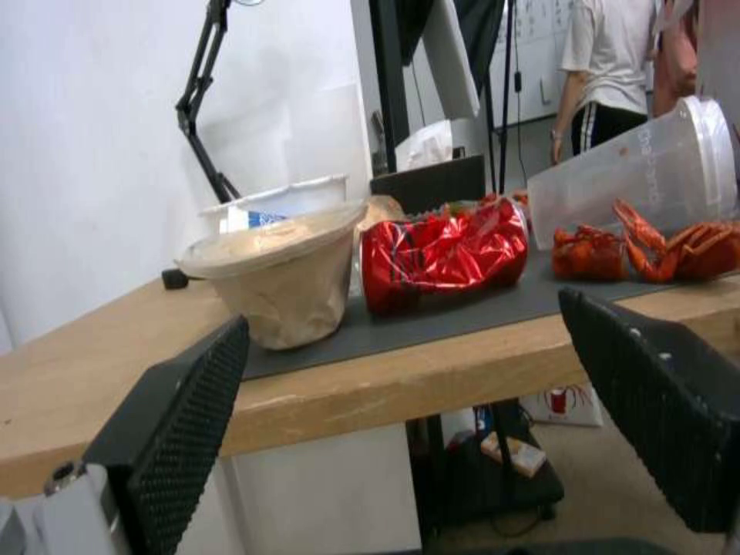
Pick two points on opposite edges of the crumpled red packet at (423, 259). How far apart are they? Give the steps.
Physical size ~ 12.6 cm
Edge pixels: (362, 274), (527, 235)
Size in the image = sqrt((527 - 362)**2 + (274 - 235)**2) = 170 px
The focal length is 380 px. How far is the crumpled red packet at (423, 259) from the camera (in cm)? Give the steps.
Distance from the camera = focal length * physical size / size in the image = 380 * 12.6 / 170 = 28.2 cm
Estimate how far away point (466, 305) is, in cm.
28.3
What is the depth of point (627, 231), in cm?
28.2
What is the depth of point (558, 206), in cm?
34.2
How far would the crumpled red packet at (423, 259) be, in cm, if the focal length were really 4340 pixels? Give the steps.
Distance from the camera = focal length * physical size / size in the image = 4340 * 12.6 / 170 = 321.7 cm
